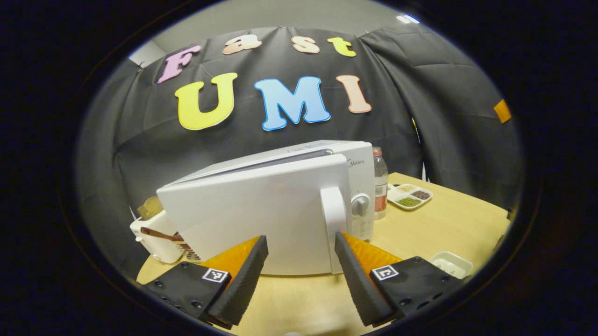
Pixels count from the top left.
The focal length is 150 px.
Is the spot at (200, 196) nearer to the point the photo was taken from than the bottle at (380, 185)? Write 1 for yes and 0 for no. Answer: 1
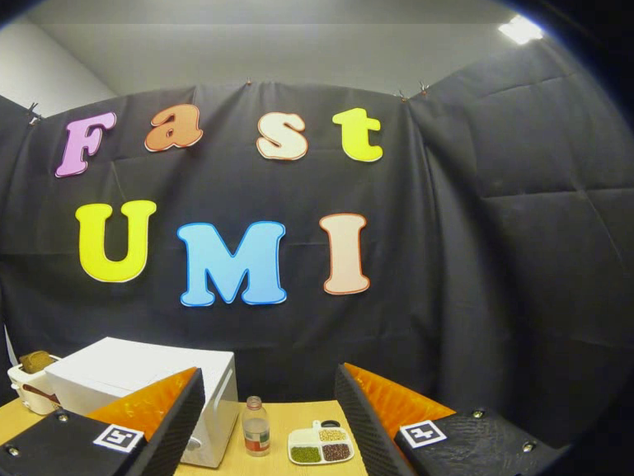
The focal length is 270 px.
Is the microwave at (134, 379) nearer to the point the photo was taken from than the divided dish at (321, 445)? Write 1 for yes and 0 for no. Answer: 1
